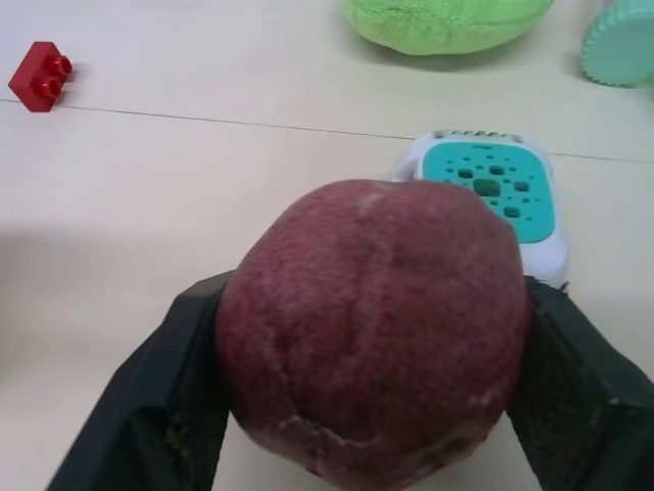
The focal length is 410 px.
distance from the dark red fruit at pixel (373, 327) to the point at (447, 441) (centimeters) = 2.2
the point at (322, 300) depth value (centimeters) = 6.2
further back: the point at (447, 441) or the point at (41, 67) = point at (41, 67)
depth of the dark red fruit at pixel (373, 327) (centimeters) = 6.0
